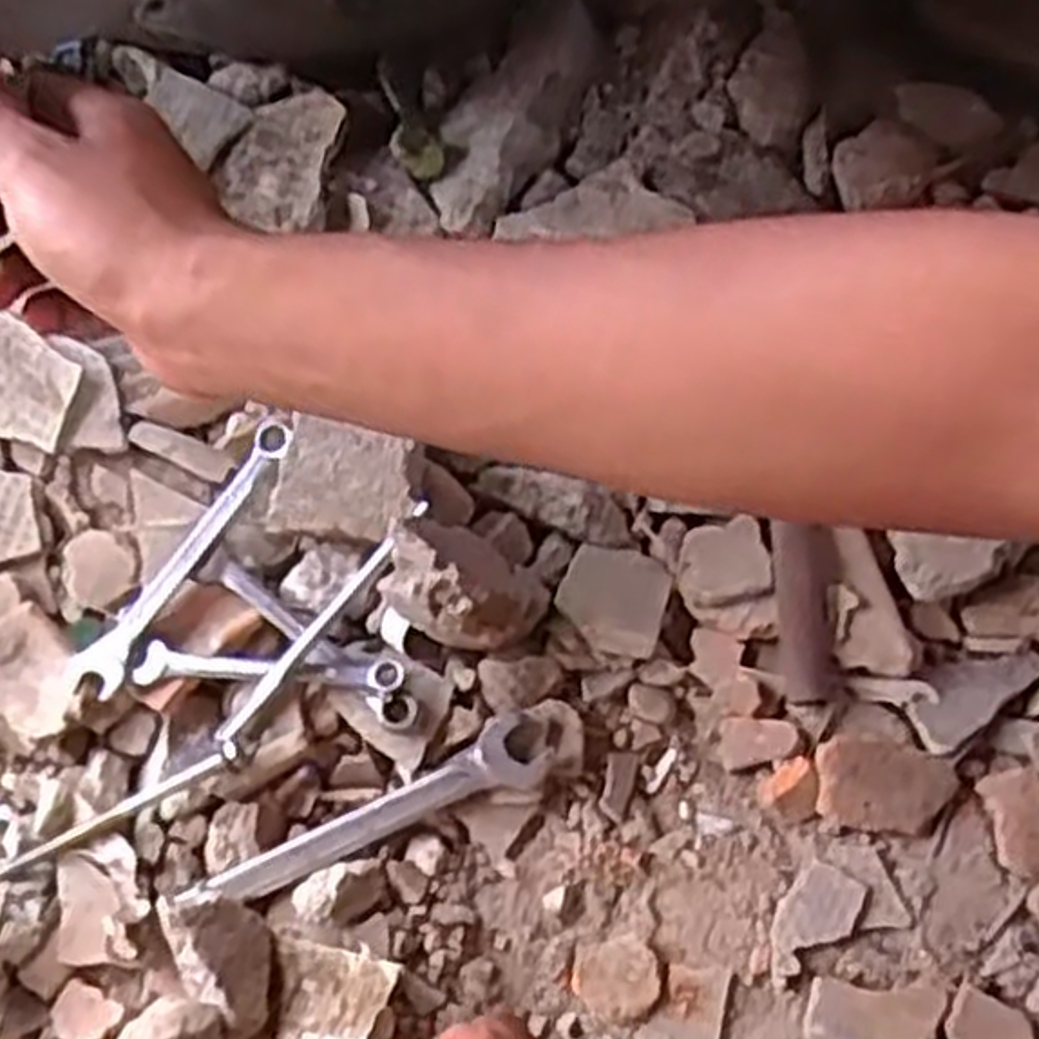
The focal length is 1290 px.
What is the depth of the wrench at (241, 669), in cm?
59.8
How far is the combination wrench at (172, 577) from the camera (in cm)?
60.3
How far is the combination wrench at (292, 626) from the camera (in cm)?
60.6
